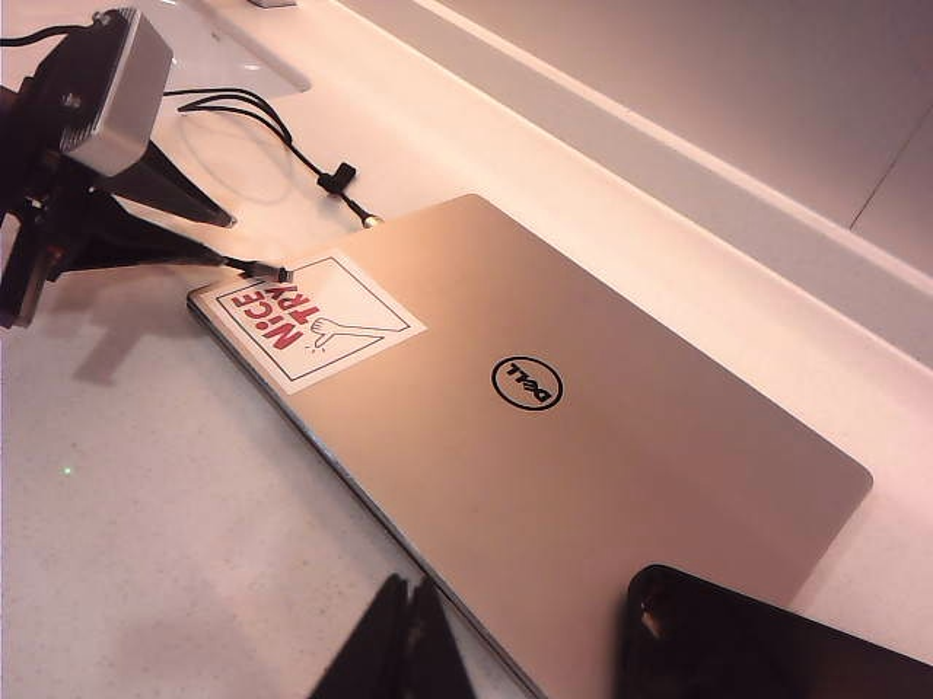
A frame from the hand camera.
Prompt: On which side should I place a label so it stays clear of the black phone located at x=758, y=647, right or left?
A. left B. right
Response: A

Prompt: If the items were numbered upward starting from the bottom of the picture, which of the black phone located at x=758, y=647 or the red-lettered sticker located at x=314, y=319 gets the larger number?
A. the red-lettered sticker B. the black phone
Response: A

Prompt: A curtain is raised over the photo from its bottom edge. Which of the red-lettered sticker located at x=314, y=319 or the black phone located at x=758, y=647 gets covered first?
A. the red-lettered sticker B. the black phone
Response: B

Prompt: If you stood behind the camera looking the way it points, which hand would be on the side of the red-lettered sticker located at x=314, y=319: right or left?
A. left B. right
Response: A

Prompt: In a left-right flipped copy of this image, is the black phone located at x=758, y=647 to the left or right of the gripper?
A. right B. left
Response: B

